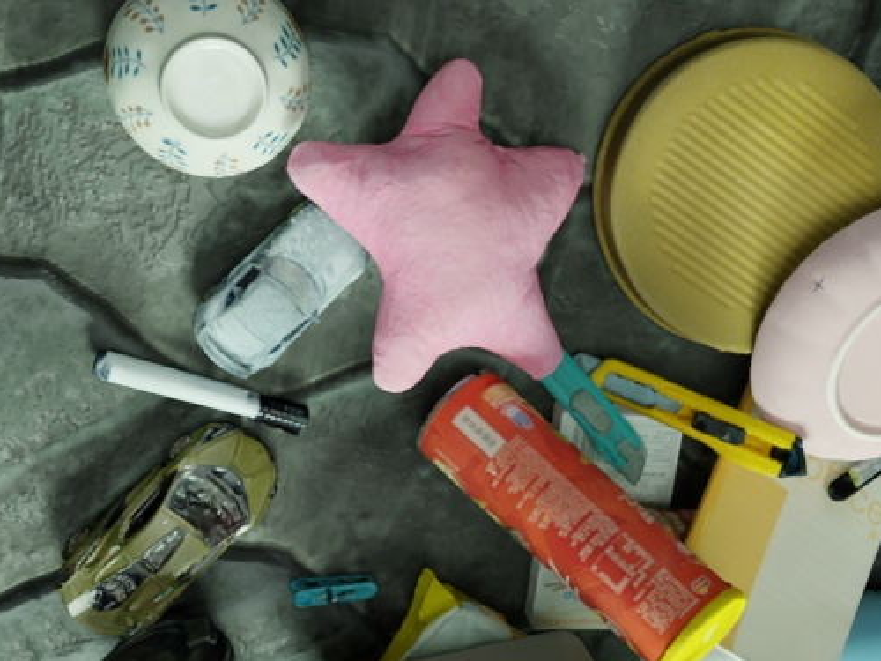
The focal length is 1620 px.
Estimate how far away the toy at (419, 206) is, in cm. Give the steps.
Opposite edges: (433, 74), (431, 368)
True span ≈ 17.3 cm
Apparent span = sqrt((433 - 431)^2 + (368 - 74)^2) = 294 px
Distance from the camera = focal length * true span / apparent span = 1620 * 17.3 / 294 = 95.3 cm
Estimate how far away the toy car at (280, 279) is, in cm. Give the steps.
Opposite edges: (208, 358), (342, 228)
True span ≈ 11.0 cm
Apparent span = sqrt((342 - 208)^2 + (358 - 228)^2) = 187 px
Distance from the camera = focal length * true span / apparent span = 1620 * 11.0 / 187 = 95.3 cm
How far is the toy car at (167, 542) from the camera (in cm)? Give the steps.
Opposite edges: (72, 617), (259, 439)
True span ≈ 15.9 cm
Apparent span = sqrt((259 - 72)^2 + (617 - 439)^2) = 258 px
Distance from the camera = focal length * true span / apparent span = 1620 * 15.9 / 258 = 99.8 cm
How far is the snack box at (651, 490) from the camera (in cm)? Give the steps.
Opposite edges: (631, 414), (596, 630)
True span ≈ 14.6 cm
Apparent span = sqrt((631 - 596)^2 + (630 - 414)^2) = 219 px
Distance from the camera = focal length * true span / apparent span = 1620 * 14.6 / 219 = 108.0 cm
